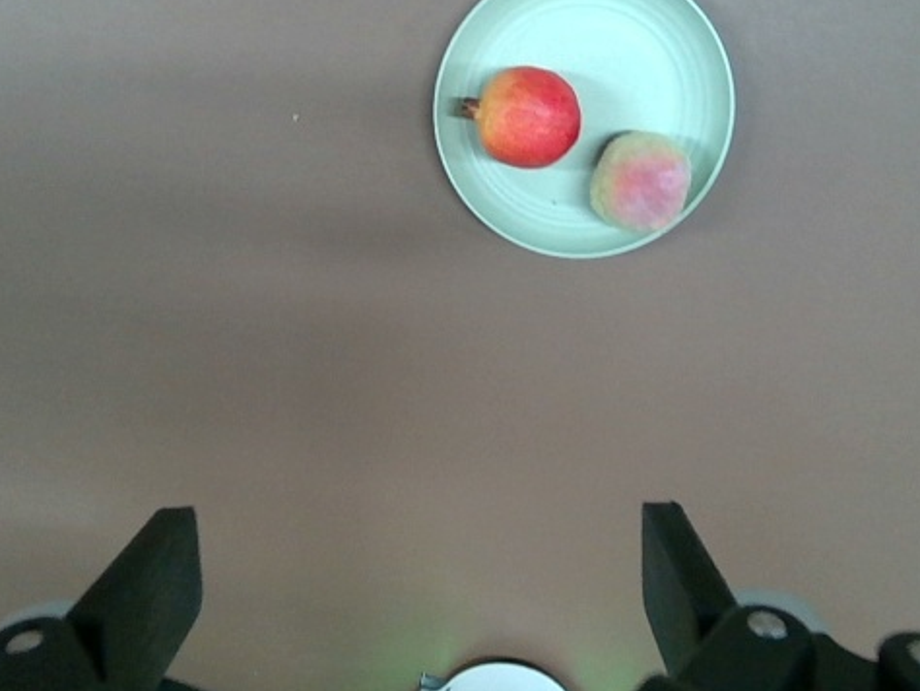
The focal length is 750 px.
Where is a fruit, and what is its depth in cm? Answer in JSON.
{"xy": [528, 115], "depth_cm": 52.3}
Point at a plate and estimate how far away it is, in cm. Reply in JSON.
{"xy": [602, 22], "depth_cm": 57.0}
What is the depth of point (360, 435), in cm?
69.3
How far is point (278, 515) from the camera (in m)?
0.726
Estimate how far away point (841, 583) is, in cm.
67.8
